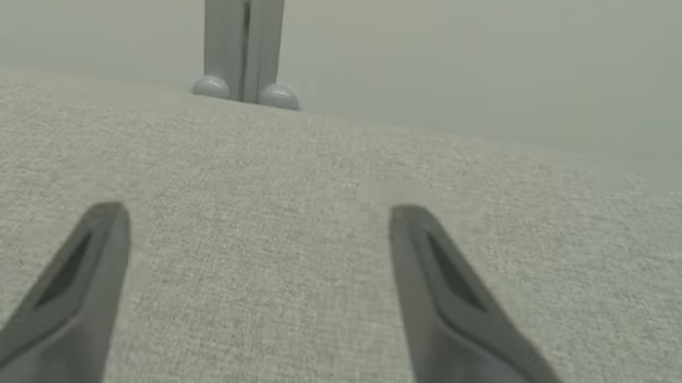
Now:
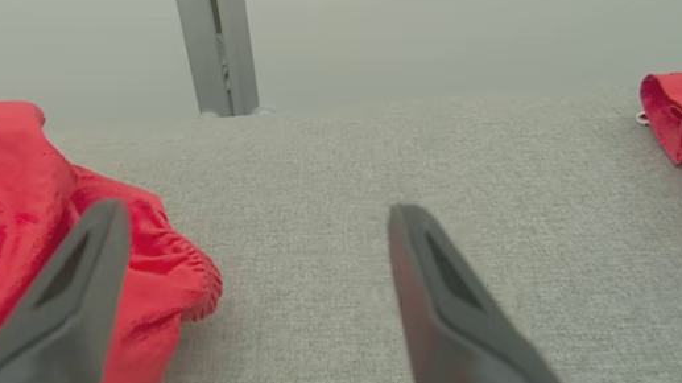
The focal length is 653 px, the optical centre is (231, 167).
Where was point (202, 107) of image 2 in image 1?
[207, 66]
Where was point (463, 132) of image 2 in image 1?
[561, 225]
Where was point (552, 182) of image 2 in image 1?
out of view
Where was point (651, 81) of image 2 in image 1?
out of view
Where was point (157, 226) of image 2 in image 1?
hidden
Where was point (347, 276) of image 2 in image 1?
out of view
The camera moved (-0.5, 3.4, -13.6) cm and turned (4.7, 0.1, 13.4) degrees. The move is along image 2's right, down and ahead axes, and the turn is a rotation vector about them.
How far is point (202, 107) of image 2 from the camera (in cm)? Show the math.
In image 1: (207, 66)
Lens distortion: small
Without the rotation = (207, 66) rotated by (-4.7, -0.1, -13.4) degrees = (190, 128)
Shift in y = 128 - 107 = 21 px
Pixels from centre = 128 - 167 = -39 px
Depth = (focal length * move down - pixels from centre * move ahead) / shift = (653 * 3.4 - (-39) * (-13.6)) / 21 = (2220.2 - 530.4) / 21 = 1689.8 / 21 = 80.5 cm
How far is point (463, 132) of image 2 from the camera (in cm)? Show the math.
In image 1: (561, 225)
Lens distortion: small
Without the rotation = (561, 225) rotated by (-4.7, -0.1, -13.4) degrees = (572, 200)
Shift in x = 572 - 463 = 109 px
Pixels from centre = 572 - 231 = 341 px
Depth = (focal length * move right - pixels from centre * move ahead) / shift = (653 * (-0.5) - 341 * (-13.6)) / 109 = (-326.5 - (-4637.6)) / 109 = 4311.1 / 109 = 39.6 cm
